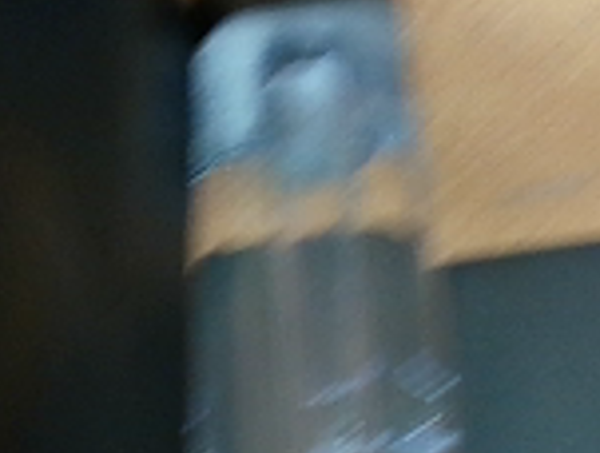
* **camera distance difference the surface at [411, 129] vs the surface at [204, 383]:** 0.062 meters.
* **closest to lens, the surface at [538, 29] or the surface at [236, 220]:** The surface at [236, 220].
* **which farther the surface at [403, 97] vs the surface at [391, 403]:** The surface at [403, 97].
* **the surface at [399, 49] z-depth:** 0.442 meters.
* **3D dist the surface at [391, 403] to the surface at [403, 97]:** 0.122 meters.
